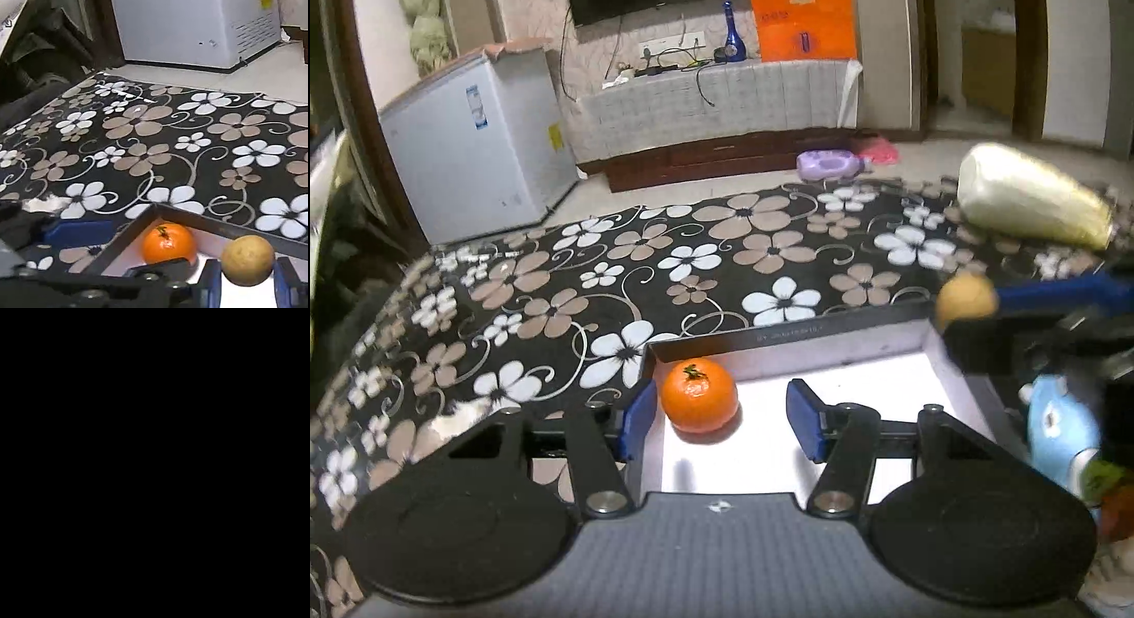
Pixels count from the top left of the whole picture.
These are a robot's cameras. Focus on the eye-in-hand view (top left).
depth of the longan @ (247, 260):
126 mm.
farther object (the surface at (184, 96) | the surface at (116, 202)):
The surface at (184, 96).
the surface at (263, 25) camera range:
2012 mm.
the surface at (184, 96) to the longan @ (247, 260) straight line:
494 mm.
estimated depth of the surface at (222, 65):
1901 mm.
